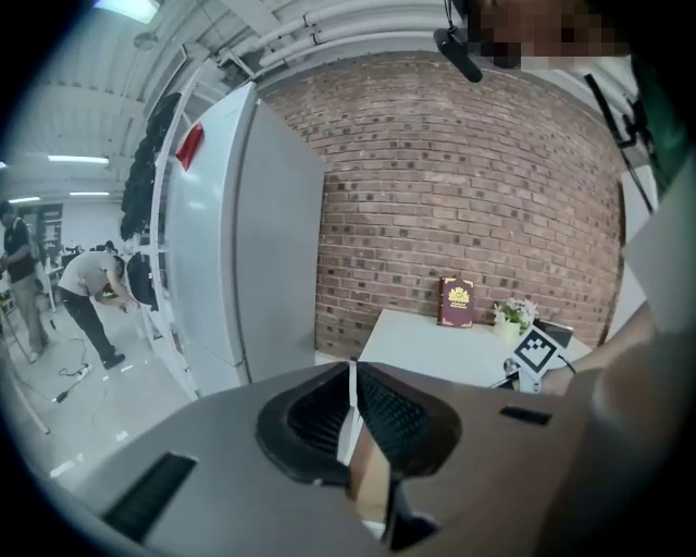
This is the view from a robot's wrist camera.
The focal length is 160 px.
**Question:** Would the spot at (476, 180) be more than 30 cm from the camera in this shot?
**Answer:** yes

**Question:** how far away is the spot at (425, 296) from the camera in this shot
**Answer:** ~0.785 m

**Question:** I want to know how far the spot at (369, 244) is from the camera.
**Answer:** ~0.834 m

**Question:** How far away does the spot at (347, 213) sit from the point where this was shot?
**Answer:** ~0.845 m

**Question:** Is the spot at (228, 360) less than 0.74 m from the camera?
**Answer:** yes

